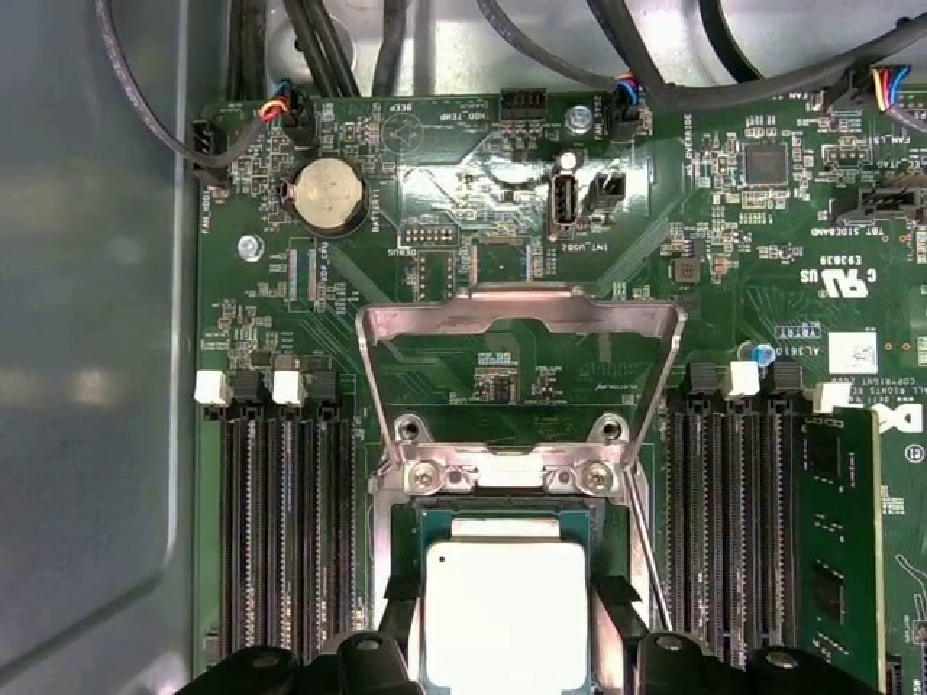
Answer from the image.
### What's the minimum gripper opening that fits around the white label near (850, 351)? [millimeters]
13

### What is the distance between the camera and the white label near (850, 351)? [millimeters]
156

